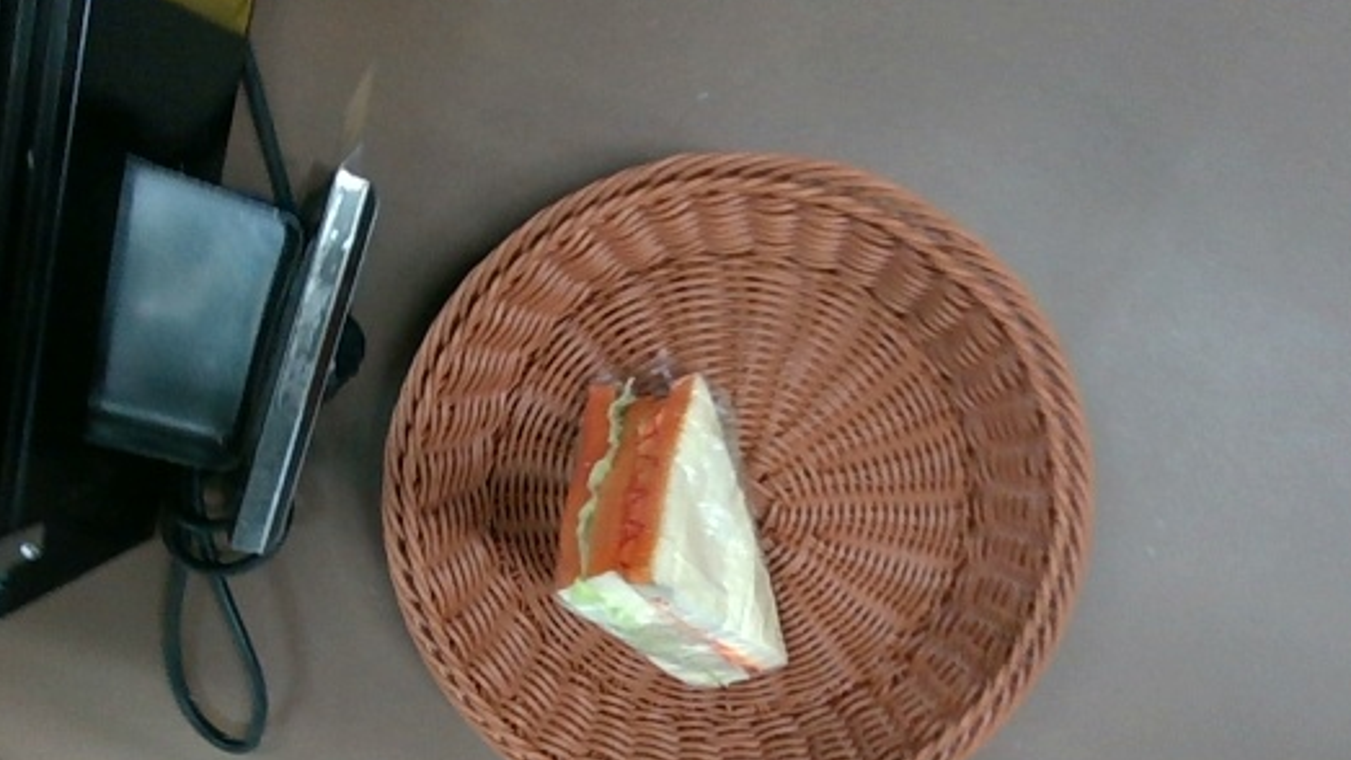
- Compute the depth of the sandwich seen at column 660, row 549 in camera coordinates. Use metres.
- The camera is separated from the sandwich seen at column 660, row 549 by 0.344 metres.
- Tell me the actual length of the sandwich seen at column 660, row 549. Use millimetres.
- The physical length of the sandwich seen at column 660, row 549 comes to roughly 131 millimetres.
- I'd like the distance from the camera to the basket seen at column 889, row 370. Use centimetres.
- Measured from the camera, the basket seen at column 889, row 370 is 43.5 centimetres away.
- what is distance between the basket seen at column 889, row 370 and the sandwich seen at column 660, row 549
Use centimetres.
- The straight-line distance between the basket seen at column 889, row 370 and the sandwich seen at column 660, row 549 is 15.4 centimetres.
